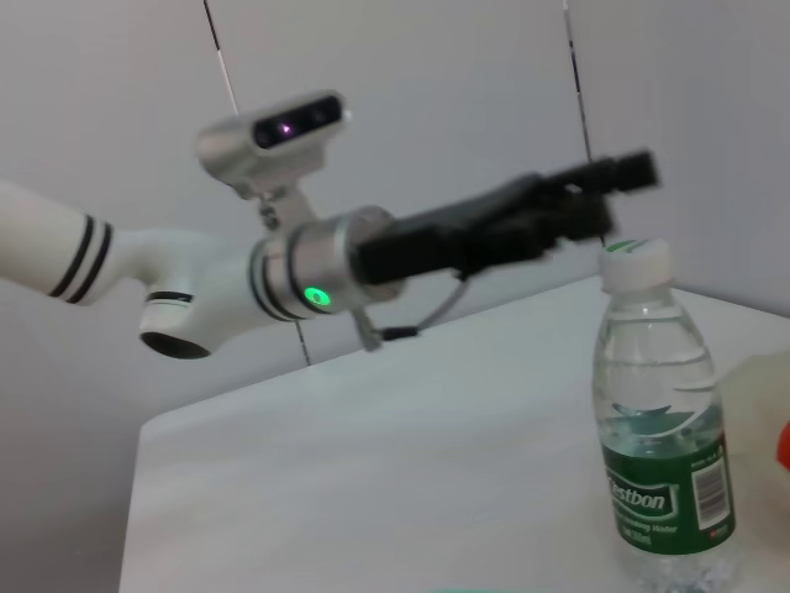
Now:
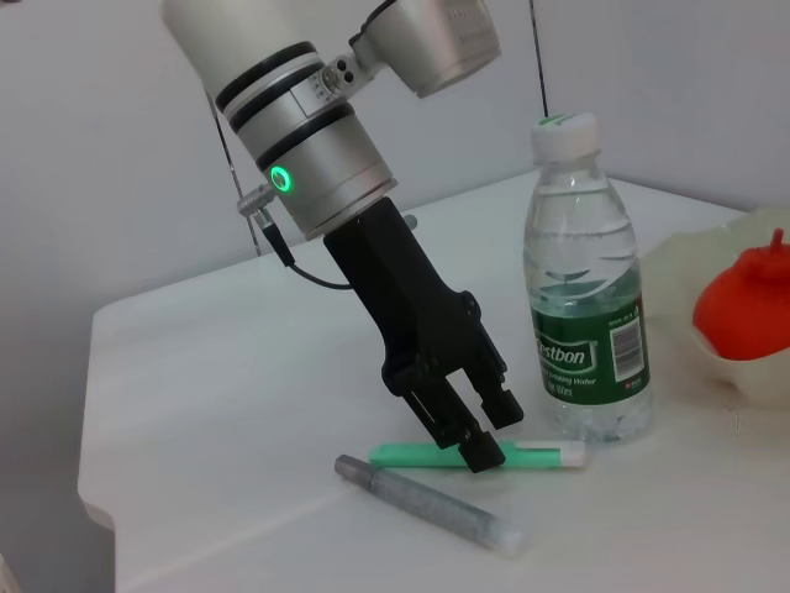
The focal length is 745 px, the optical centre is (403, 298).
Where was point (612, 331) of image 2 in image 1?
[695, 474]
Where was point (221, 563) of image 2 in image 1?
out of view
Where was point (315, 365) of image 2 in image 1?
[364, 487]
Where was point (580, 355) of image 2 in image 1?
[659, 499]
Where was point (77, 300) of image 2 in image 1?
[126, 408]
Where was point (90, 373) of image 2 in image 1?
[134, 488]
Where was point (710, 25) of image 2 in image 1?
[773, 138]
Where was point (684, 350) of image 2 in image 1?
[772, 490]
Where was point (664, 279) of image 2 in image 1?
[743, 407]
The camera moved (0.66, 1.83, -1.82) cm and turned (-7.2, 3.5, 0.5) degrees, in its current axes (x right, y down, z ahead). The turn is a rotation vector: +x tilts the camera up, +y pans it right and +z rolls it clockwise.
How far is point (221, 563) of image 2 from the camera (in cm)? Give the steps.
Same point in image 1: out of view, so can't triangulate
Depth ≈ 39.2 cm
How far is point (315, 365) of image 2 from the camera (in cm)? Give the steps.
Same point in image 1: (364, 487)
Lens distortion: small
With the camera's turn undone = (364, 487) rotated by (7.2, -3.5, -0.5) degrees = (321, 391)
Shift in y = 391 - 365 = 26 px
Pixels from centre = 391 - 298 = 93 px
Depth = (focal length · move down - pixels from centre · move ahead) / shift = (745 · 1.83 - 93 · (-1.82)) / 26 = (1363.35 - (-169.26)) / 26 = 1532.61 / 26 = 58.9 cm
